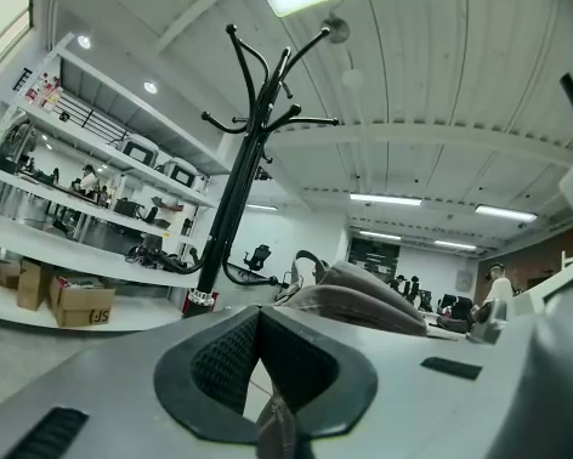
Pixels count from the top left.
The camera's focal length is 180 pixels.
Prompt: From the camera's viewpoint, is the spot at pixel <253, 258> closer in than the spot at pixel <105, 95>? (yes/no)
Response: no

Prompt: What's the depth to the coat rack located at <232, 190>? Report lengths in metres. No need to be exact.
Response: 0.3 meters

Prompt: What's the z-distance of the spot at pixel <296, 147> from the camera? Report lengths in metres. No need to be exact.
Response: 2.8 meters

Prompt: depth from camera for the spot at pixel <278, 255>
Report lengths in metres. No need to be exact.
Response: 5.0 meters

